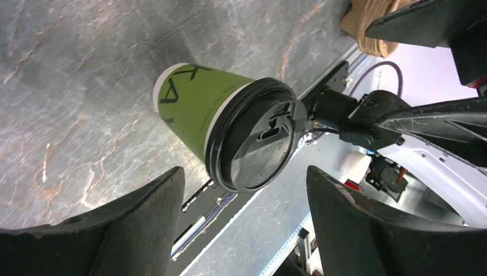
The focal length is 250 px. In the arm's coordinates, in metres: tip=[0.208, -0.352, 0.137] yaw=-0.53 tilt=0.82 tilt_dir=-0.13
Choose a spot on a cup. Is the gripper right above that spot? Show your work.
Cup: pixel (195, 108)
Going straight down, the gripper lands at: (228, 159)
Gap right in the picture ≈ 0.005 m, after correcting for the viewing angle (in raw pixels, the point is left of the landing spot)
Gap up in the picture ≈ 0.019 m
Picture right, in the arm's axes = (cos(yaw), sin(yaw)) = (cos(-0.53), sin(-0.53)) = (0.863, -0.506)
Picture up, in the arm's axes = (-sin(yaw), cos(yaw)) = (0.506, 0.863)
Move = gap right × picture right + gap up × picture up = 0.005 × (0.863, -0.506) + 0.019 × (0.506, 0.863) = (0.014, 0.014) m
Goal = tip + move = (0.208, -0.352) + (0.014, 0.014) = (0.222, -0.338) m
Distance to move = √(0.014² + 0.014²) = 0.01980 m
Lined up (within 0.02 m)? 0.01980 < 0.02, so yes
